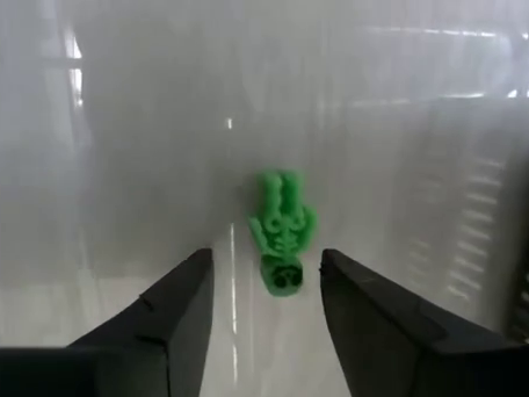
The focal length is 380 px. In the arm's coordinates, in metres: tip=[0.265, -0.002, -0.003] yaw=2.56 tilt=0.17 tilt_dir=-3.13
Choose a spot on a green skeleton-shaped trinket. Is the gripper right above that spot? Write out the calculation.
Green skeleton-shaped trinket: at (280, 242)
Spot straight below the gripper: (277, 271)
Gap right in the image ≈ -0.001 m
Gap up in the image ≈ 0.011 m
Image right, in the arm's axes = (cos(yaw), sin(yaw)) = (cos(2.56), sin(2.56)) = (-0.836, 0.549)
Image up, in the arm's axes = (-sin(yaw), cos(yaw)) = (-0.549, -0.836)
Move = gap right × image right + gap up × image up = -0.001 × (-0.836, 0.549) + 0.011 × (-0.549, -0.836) = (-0.005, -0.010) m
Target = tip + move = (0.265, -0.002) + (-0.005, -0.010) = (0.260, -0.012) m
Distance to move = √((-0.005)² + (-0.010)²) = 0.011 m
Lined up (within 0.02 m)? 0.011 < 0.02, so yes
